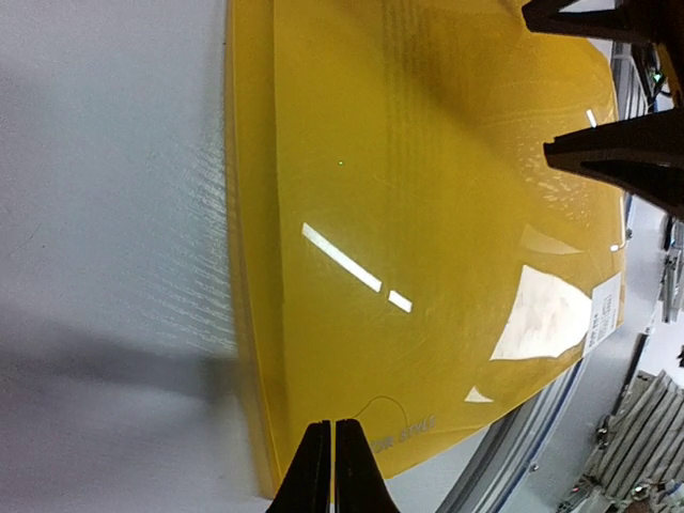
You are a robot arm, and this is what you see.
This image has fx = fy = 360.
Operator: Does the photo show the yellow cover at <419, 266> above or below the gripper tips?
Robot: Above
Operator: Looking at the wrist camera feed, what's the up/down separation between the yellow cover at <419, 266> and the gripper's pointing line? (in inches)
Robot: Up by 1 inch
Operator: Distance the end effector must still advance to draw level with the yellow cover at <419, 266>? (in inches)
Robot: 2 inches
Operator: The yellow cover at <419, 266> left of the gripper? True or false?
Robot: False
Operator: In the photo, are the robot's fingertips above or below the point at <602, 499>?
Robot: Above
